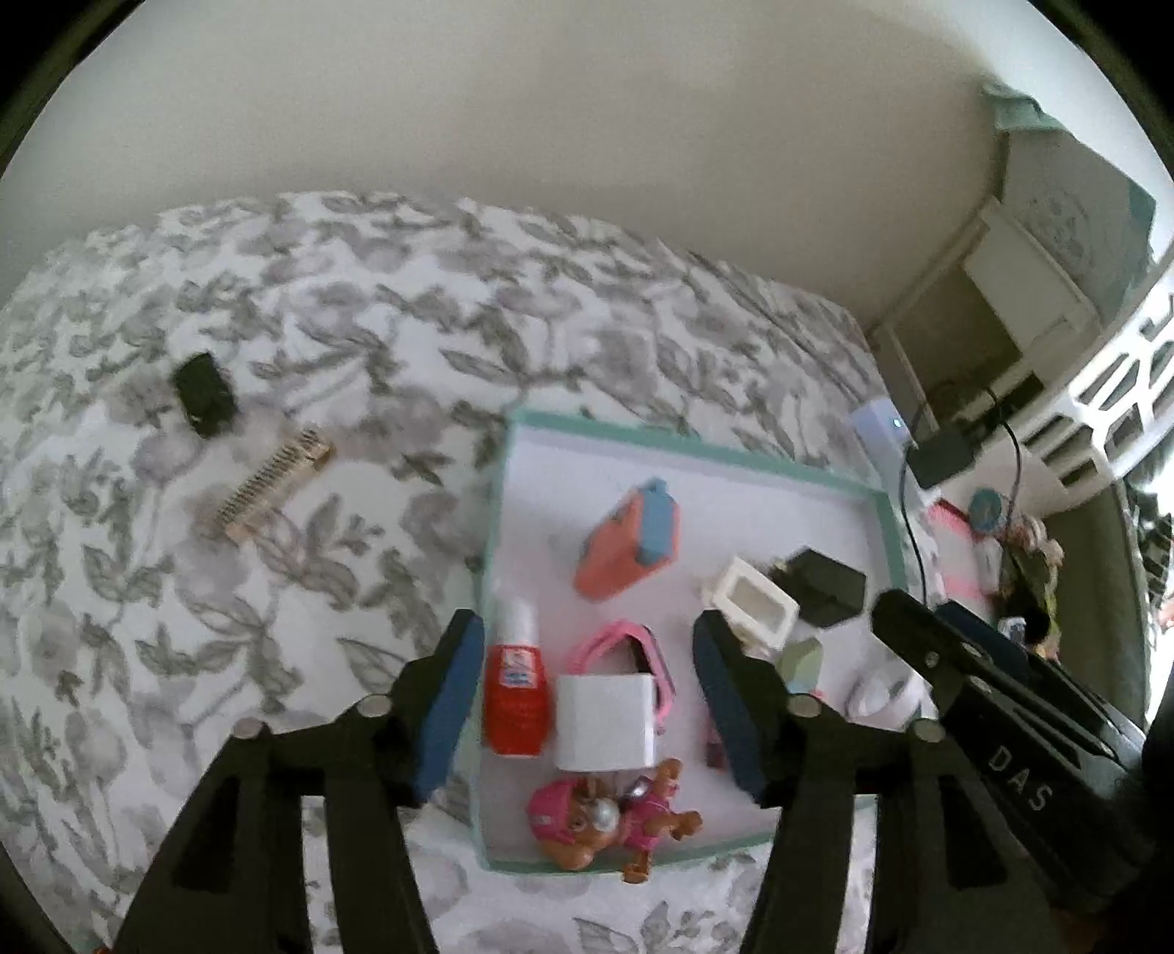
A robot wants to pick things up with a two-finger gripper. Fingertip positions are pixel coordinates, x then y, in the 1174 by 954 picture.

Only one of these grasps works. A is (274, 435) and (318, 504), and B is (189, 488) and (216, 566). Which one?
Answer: A

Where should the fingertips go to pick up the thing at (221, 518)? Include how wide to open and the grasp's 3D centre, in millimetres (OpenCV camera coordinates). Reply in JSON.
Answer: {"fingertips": [[260, 460], [296, 510]], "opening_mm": 44, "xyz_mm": [-172, -11, 209]}

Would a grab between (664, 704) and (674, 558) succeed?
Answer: No

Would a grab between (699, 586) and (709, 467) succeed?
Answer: No

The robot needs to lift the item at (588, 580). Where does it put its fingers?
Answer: [[591, 477], [672, 613]]

